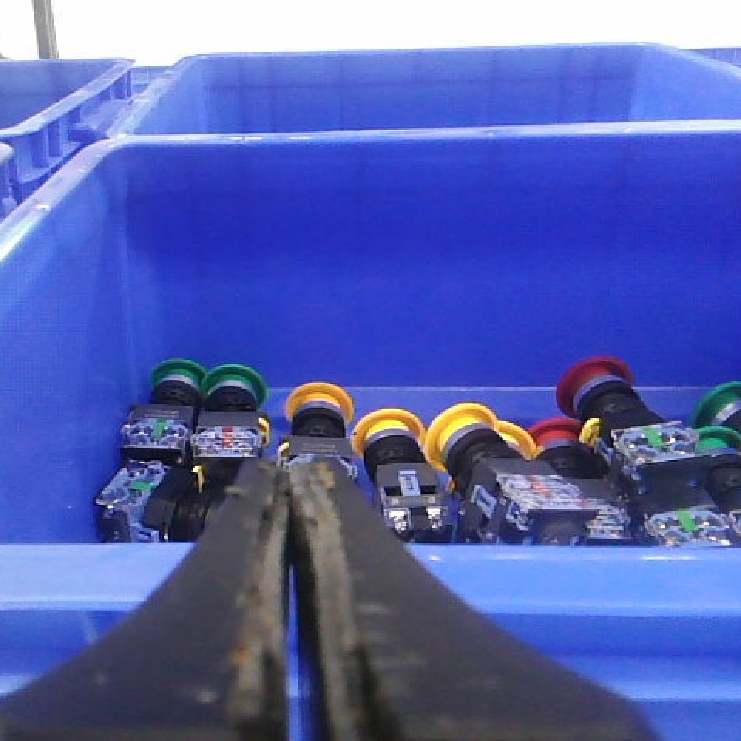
Which direction along each gripper axis, and how far, to get the fingertips on the blue crate at 57,111?
[a] 142 millimetres left, 36 millimetres down, 419 millimetres forward
[b] 142 millimetres left, 36 millimetres up, 419 millimetres forward
[c] 142 millimetres right, 36 millimetres down, 419 millimetres forward
[d] 142 millimetres right, 36 millimetres up, 419 millimetres forward
b
